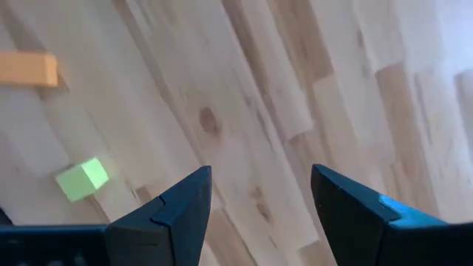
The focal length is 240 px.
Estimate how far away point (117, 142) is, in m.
0.265
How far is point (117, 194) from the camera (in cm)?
27.7
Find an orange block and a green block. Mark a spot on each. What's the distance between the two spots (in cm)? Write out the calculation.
Orange block: at (28, 69), depth ≈ 22.9 cm
Green block: at (81, 180), depth ≈ 24.0 cm
Difference in the image plane ≈ 11.9 cm
Depth difference = 24.0 - 22.9 = 1.1 cm
Total distance = sqrt(difference in the image plane^2 + depth difference^2) = sqrt(11.9^2 + 1.1^2) = 12.0 cm
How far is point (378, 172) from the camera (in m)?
0.304
